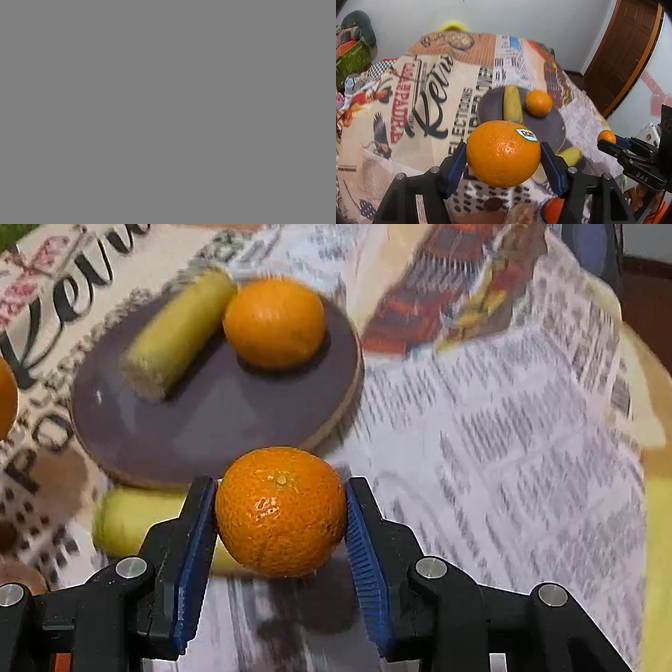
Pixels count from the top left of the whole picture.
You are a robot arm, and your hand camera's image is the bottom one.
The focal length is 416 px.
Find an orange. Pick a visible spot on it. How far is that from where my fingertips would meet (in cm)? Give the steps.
Where the fingertips would meet: at (279, 504), depth ≈ 12.9 cm
Orange: at (275, 323), depth ≈ 24.4 cm
Ahead = object depth - fingertip depth = 24.4 - 12.9 = 11.5 cm
Right of the fingertips ≈ -0.1 cm
Down from the fingertips ≈ -7.6 cm
Straight-line distance = √(ahead² + right² + down²) = √(11.5² + (-0.1)² + (-7.6)²) = 13.8 cm
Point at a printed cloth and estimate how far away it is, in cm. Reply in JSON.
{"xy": [523, 416], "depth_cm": 21.7}
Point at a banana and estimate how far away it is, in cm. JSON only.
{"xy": [182, 331], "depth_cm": 26.8}
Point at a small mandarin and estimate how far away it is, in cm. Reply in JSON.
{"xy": [281, 516], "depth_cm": 10.0}
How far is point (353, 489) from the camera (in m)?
0.110
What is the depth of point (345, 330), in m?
0.269
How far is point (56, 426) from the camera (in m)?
0.267
